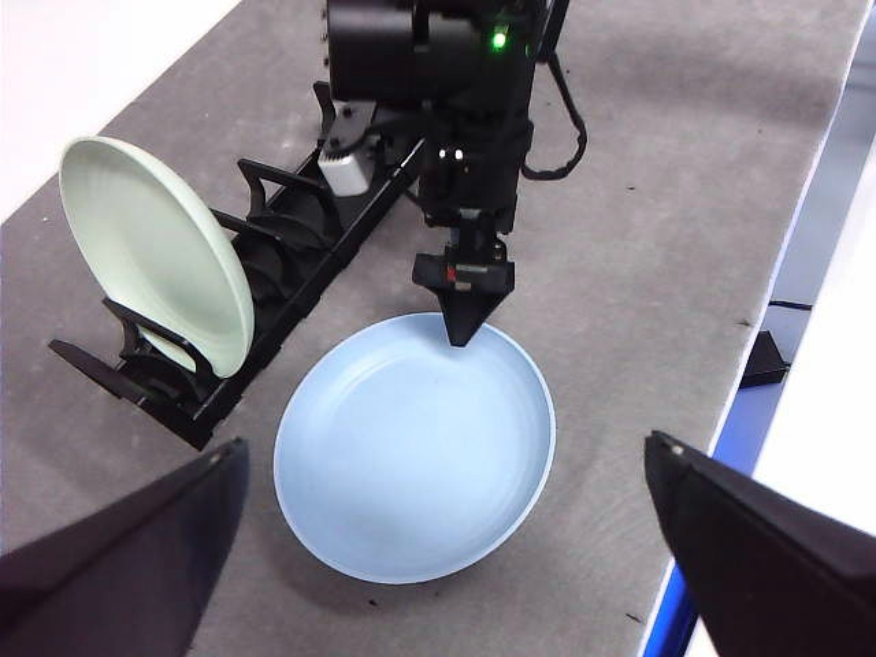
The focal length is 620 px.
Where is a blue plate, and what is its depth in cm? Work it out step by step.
Pixel: (411, 453)
Edge pixels: (310, 552), (518, 344)
Span in pixels = √((518 - 310)² + (552 - 344)²) = 294 px
Real span ≈ 19.8 cm
Distance = focal length × real span / span in pixels = 620 × 19.8 / 294 = 41.8 cm
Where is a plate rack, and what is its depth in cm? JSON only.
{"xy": [300, 262], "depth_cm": 55.4}
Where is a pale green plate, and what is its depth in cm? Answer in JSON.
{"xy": [151, 248], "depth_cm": 49.0}
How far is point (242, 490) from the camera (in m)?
0.128
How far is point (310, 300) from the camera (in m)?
0.542
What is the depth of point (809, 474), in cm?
38.8
